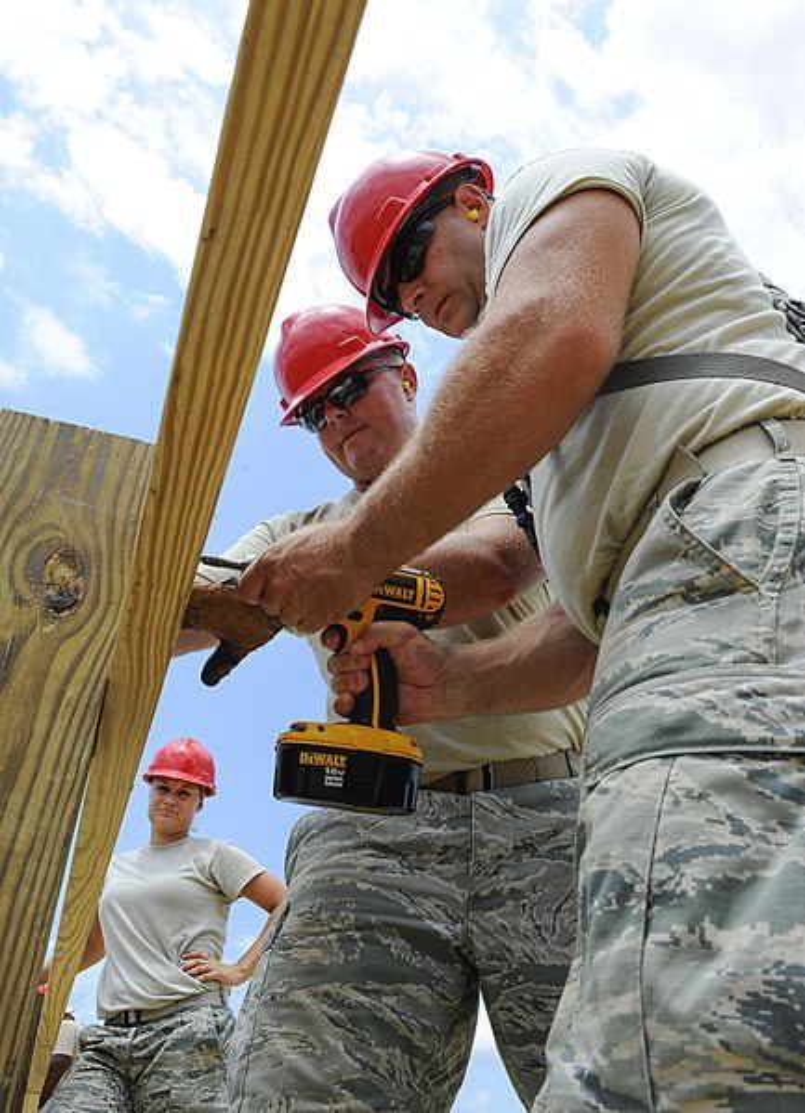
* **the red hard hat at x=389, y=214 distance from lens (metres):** 1.99
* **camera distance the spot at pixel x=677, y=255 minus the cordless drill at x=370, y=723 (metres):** -0.36
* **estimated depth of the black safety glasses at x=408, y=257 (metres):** 1.91
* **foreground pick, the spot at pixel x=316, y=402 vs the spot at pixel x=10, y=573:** spot at pixel x=10, y=573
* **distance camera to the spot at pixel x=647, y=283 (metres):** 1.49
